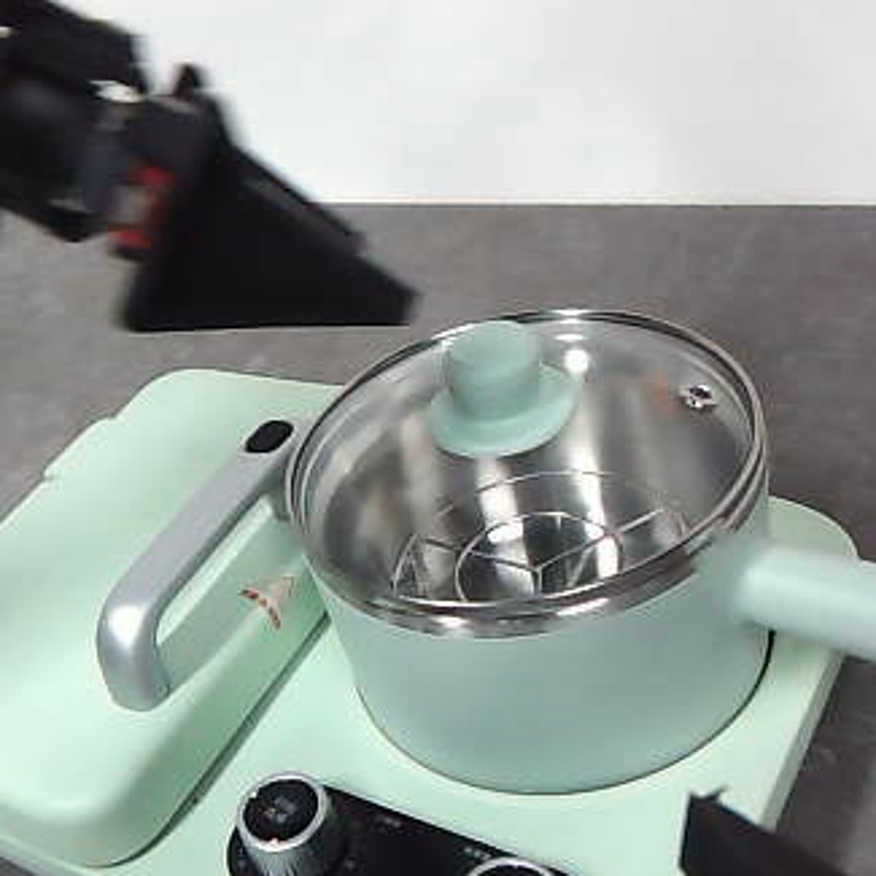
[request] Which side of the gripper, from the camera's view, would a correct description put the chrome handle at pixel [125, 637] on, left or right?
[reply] left
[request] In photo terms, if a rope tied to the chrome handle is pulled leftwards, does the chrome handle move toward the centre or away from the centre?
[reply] away from the centre
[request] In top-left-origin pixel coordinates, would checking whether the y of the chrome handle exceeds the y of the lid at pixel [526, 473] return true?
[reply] yes
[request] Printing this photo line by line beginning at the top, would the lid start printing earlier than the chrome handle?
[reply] yes
